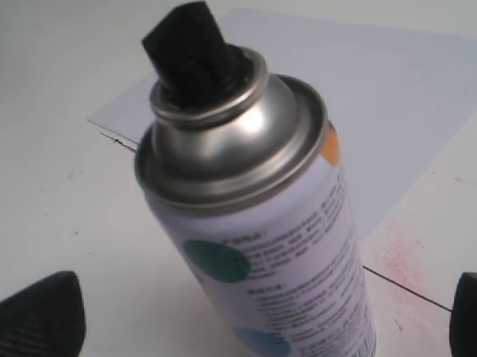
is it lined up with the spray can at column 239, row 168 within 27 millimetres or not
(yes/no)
No
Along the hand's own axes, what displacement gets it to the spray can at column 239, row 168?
Left by 7 millimetres, then up by 41 millimetres, then forward by 9 millimetres
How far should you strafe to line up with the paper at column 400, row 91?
Right by 107 millimetres
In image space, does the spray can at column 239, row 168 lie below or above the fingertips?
Above
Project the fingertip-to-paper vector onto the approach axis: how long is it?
247 millimetres
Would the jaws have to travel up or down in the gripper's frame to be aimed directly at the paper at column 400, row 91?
Up
